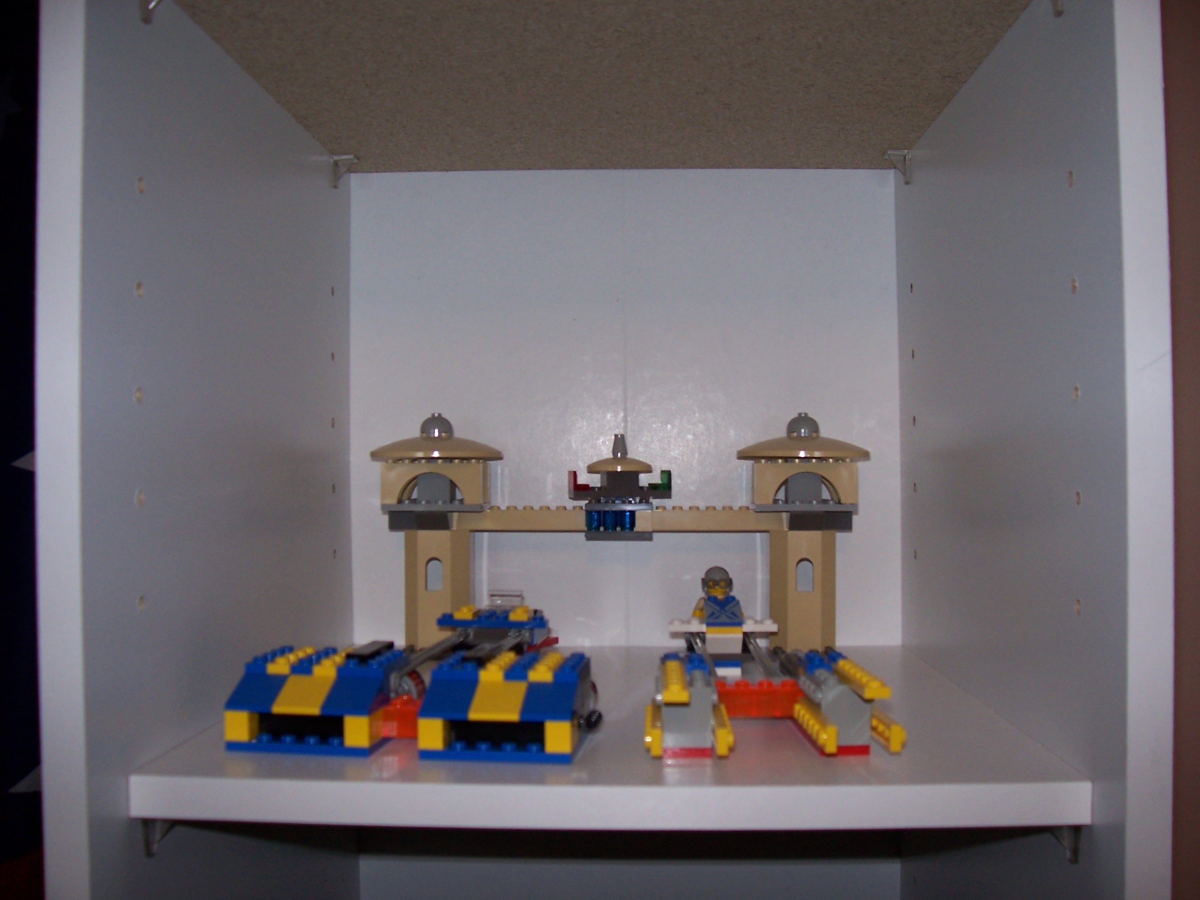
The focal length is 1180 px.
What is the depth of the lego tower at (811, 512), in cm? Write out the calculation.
Edge pixels: (789, 421), (833, 645)
Actual size ~ 10.9 cm
Size in pixels = sqrt((833 - 789)**2 + (645 - 421)**2) = 228 px
Distance = focal length * actual size / size in pixels = 1180 * 10.9 / 228 = 56.4 cm
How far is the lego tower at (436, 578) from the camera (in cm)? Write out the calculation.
Edge pixels: (439, 414), (417, 646)
Actual size ~ 11.2 cm
Size in pixels = sqrt((439 - 417)**2 + (646 - 414)**2) = 233 px
Distance = focal length * actual size / size in pixels = 1180 * 11.2 / 233 = 56.7 cm
